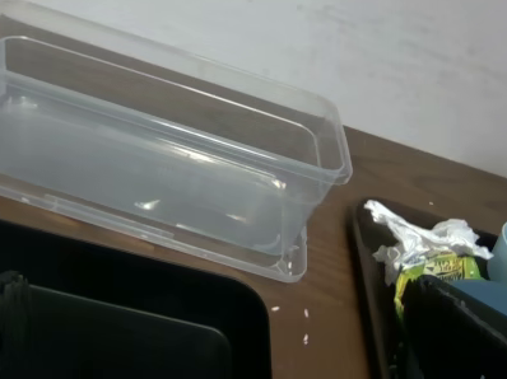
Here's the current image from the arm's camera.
Is the part of the black tray at [140, 317] lost if only the left half of the frame is kept?
No
Suppose a fan blew on the black tray at [140, 317] from the side that faces the centre of the picture. Which way would it get pushed, left or right?
Left
